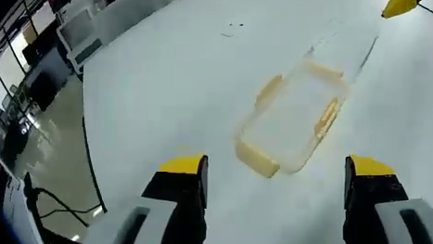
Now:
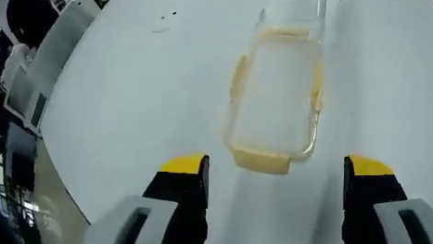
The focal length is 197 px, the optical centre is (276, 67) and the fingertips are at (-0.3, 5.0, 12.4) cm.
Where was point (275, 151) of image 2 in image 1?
[270, 155]
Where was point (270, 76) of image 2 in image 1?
[294, 99]
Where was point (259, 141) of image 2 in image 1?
[261, 145]
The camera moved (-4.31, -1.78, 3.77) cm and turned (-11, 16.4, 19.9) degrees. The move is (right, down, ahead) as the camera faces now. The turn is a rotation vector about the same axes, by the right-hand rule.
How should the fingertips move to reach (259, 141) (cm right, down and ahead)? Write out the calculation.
In image 1: (261, 145)
Lens distortion: too large to triangulate
Depth ~ 21.8 cm
Right of the camera ~ -2.1 cm
Down from the camera ~ 8.7 cm
From the fingertips = (right, down, depth) - fingertips = (-2.1, 8.7, 21.8) - (-0.3, 5.0, 12.4) = (-1.8, 3.7, 9.4) cm
Between the fingers? no
